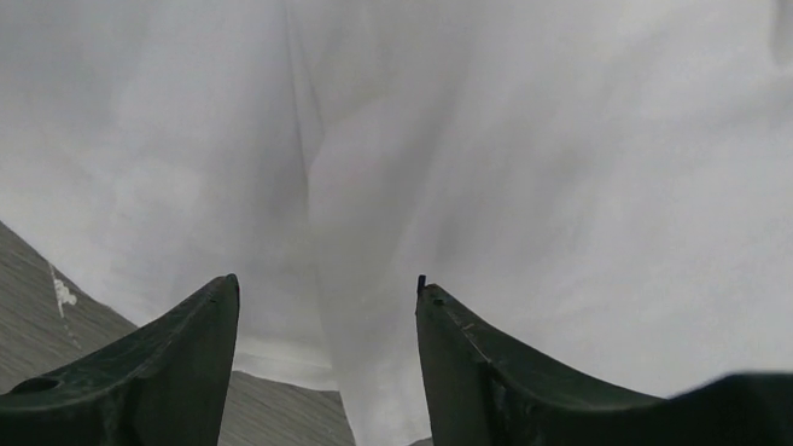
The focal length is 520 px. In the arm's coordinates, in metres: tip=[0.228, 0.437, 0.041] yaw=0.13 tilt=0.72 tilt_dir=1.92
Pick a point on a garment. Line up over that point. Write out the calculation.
Garment: at (327, 290)
Going straight down, the gripper lands at: (338, 276)
Gap right in the picture ≈ -0.005 m
Gap up in the picture ≈ -0.004 m
Picture right, in the arm's axes = (cos(yaw), sin(yaw)) = (cos(0.13), sin(0.13)) = (0.992, 0.130)
Picture up, in the arm's axes = (-sin(yaw), cos(yaw)) = (-0.130, 0.992)
Move = gap right × picture right + gap up × picture up = -0.005 × (0.992, 0.130) + (-0.004) × (-0.130, 0.992) = (-0.004, -0.005) m
New position = tip + move = (0.228, 0.437) + (-0.004, -0.005) = (0.224, 0.432) m
Length of the move = √((-0.004)² + (-0.005)²) = 0.006 m
Lined up before moving (within 0.02 m)? 0.006 < 0.02, so yes
